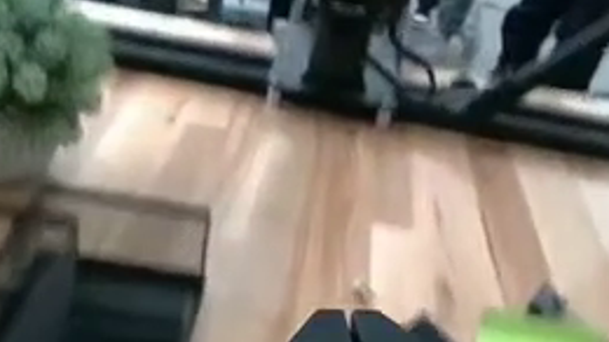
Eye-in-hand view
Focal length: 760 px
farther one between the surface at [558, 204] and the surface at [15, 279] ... the surface at [558, 204]
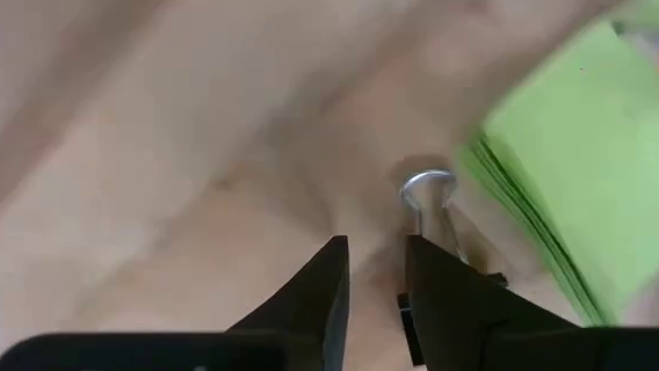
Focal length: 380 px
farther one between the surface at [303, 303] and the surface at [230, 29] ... the surface at [230, 29]
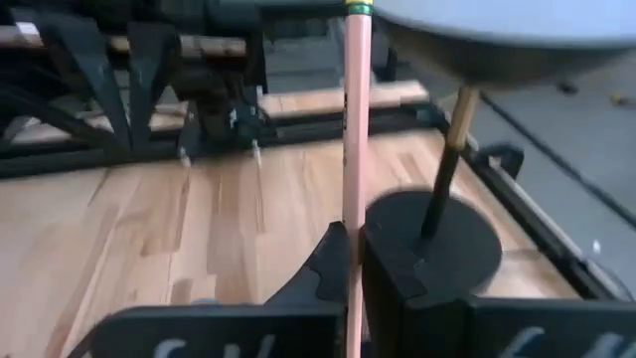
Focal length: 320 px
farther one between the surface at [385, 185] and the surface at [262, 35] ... the surface at [385, 185]
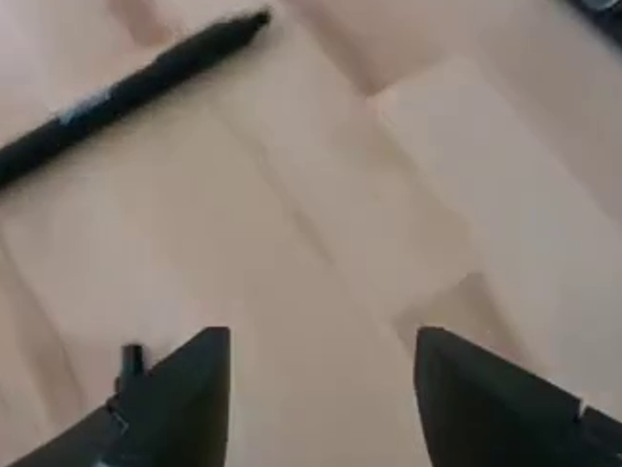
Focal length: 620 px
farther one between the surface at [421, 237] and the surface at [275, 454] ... the surface at [421, 237]
